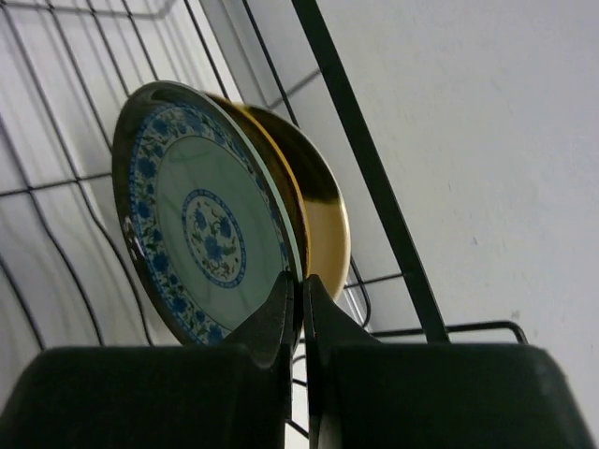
Q: Quick one: depth of the spot at column 17, row 31? Tell me briefly.
A: 24.2 centimeters from the camera.
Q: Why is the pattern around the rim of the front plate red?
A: It's actually blue, not red.
Q: What's the z-distance of the spot at column 403, row 173 from the camera? Tell me briefly.
A: 36.4 centimeters.
Q: Depth-wise, which is further back, the round teal-grey blue-patterned plate seen at column 201, row 224 or the spot at column 218, row 137? Tell me briefly.
A: The round teal-grey blue-patterned plate seen at column 201, row 224.
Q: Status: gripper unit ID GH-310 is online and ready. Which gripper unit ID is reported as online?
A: The gripper unit reported as online is GH-310.
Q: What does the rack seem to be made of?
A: It seems to be made of dark metal wire.
Q: The spot at column 119, row 89 is it farther from camera than the spot at column 210, row 185?
A: Yep.
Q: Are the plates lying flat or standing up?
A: They are standing up on edge, leaning at a tilt in the rack.
